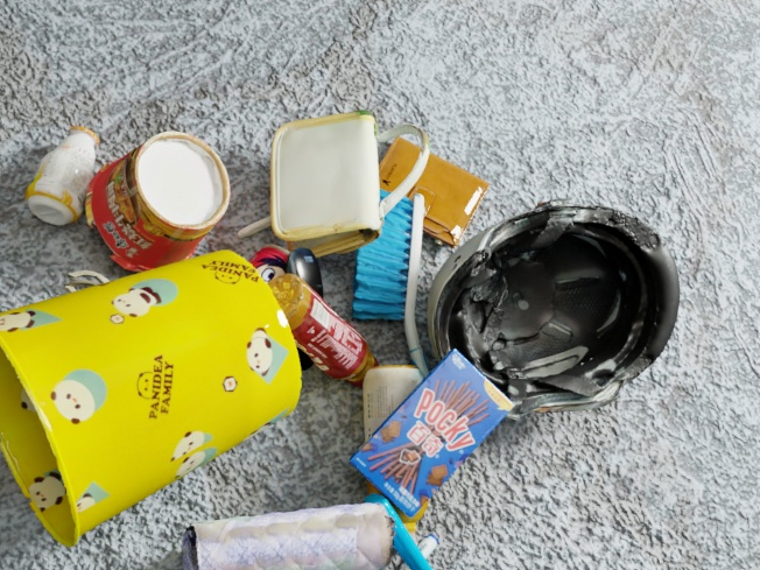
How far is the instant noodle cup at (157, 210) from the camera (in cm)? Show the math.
Endpoints: (103, 239), (223, 164)
Physical size ~ 15.2 cm
Size in the image = sqrt((223 - 103)**2 + (239 - 164)**2) = 142 px
Focal length ~ 1070 px
Distance = focal length * physical size / size in the image = 1070 * 15.2 / 142 = 114.5 cm
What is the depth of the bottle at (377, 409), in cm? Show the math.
Endpoints: (399, 364), (408, 531)
Physical size ~ 17.6 cm
Size in the image = sqrt((408 - 399)**2 + (531 - 364)**2) = 167 px
Distance = focal length * physical size / size in the image = 1070 * 17.6 / 167 = 112.8 cm
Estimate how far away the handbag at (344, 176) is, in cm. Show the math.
Endpoints: (274, 135), (419, 134)
Physical size ~ 16.2 cm
Size in the image = sqrt((419 - 274)**2 + (135 - 134)**2) = 145 px
Distance = focal length * physical size / size in the image = 1070 * 16.2 / 145 = 119.5 cm
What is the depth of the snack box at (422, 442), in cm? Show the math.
Endpoints: (483, 375), (378, 489)
Physical size ~ 15.6 cm
Size in the image = sqrt((483 - 378)**2 + (489 - 375)**2) = 155 px
Distance = focal length * physical size / size in the image = 1070 * 15.6 / 155 = 107.7 cm
